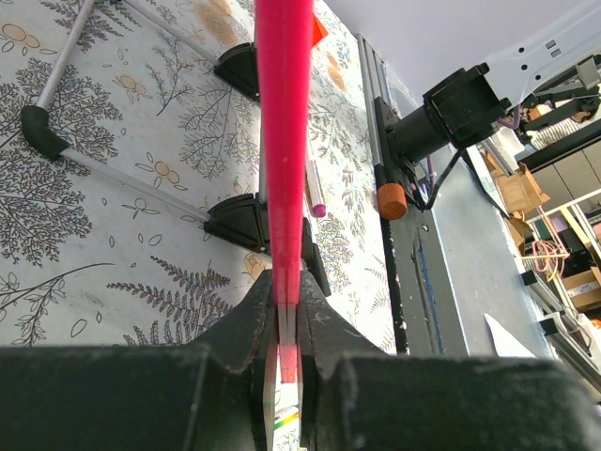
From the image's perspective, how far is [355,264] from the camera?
1.145 ft

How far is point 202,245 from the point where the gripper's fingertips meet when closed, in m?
0.093

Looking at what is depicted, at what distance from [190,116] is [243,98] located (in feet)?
0.255

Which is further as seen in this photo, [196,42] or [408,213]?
[408,213]

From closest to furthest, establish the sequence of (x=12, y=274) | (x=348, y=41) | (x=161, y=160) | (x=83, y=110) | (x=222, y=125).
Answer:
(x=12, y=274) → (x=83, y=110) → (x=161, y=160) → (x=222, y=125) → (x=348, y=41)

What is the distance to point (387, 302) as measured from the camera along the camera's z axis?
359mm

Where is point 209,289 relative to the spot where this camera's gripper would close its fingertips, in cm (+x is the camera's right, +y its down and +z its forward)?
(-4.4, 1.4, 6.7)

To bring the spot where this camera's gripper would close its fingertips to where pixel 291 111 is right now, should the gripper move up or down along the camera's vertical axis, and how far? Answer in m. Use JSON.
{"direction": "up", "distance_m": 0.035}

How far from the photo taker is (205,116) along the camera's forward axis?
28.5 cm

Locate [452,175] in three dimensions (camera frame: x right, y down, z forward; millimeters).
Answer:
(292, -97, 785)

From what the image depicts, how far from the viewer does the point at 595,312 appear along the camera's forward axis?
3450 mm

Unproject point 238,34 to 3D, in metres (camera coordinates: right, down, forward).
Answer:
(-0.060, -0.183, 0.386)

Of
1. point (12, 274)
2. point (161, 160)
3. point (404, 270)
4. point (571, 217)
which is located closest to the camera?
point (12, 274)

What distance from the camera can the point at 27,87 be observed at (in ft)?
0.622

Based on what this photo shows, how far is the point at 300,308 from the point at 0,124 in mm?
161

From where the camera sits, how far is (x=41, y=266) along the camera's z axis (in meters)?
0.158

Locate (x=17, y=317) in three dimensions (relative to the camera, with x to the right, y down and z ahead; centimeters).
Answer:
(-10.3, 3.3, 14.3)

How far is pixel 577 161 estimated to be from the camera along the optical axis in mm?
3874

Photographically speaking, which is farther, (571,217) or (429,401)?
(571,217)

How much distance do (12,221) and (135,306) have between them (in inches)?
2.37

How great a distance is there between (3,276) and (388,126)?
0.503 metres

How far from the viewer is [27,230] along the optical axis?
16.0 centimetres

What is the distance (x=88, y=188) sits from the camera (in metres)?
0.190

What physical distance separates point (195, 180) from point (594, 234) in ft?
14.411

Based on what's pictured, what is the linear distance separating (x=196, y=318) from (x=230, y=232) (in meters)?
0.058

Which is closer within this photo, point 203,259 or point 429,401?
point 429,401

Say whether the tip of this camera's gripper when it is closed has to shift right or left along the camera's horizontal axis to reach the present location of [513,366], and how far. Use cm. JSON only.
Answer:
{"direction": "right", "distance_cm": 2.3}
